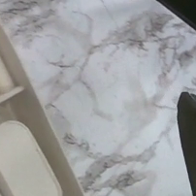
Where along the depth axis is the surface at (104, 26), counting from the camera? roughly 43.1 cm
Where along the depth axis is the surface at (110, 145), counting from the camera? roughly 42.5 cm
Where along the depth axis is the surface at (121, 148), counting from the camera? roughly 43.3 cm
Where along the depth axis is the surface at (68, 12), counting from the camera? roughly 40.5 cm
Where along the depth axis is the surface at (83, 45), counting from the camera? roughly 41.3 cm
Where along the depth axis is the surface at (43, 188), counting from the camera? roughly 27.9 cm
